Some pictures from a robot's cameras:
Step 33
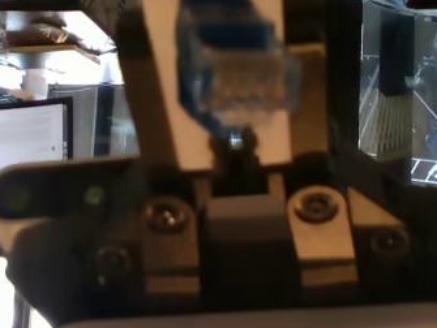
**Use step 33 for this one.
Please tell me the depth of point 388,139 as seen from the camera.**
Estimated at 2.66 metres.

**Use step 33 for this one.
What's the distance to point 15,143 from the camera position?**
Somewhere near 2.24 metres.

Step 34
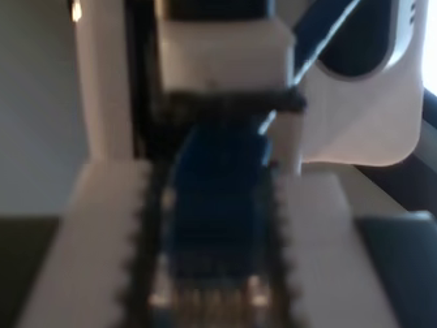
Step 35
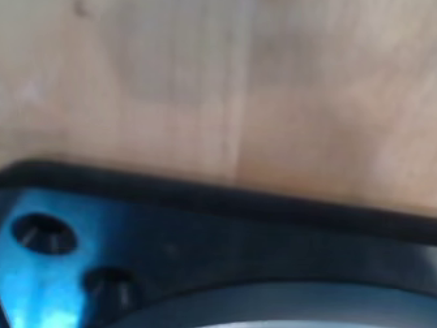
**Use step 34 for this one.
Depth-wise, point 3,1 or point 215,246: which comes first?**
Point 215,246 is the nearer one.

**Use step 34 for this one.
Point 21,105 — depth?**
2.33 metres, roughly.

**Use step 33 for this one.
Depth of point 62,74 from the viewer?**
Close to 2.19 metres.

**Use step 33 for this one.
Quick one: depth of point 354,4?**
2.44 metres.

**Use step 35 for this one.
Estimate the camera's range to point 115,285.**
Roughly 0.14 metres.

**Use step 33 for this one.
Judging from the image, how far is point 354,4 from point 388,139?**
Close to 0.49 metres.

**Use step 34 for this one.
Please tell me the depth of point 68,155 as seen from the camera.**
Its depth is about 2.31 metres.

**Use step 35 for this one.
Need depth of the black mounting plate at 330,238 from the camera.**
The depth is 0.12 metres.

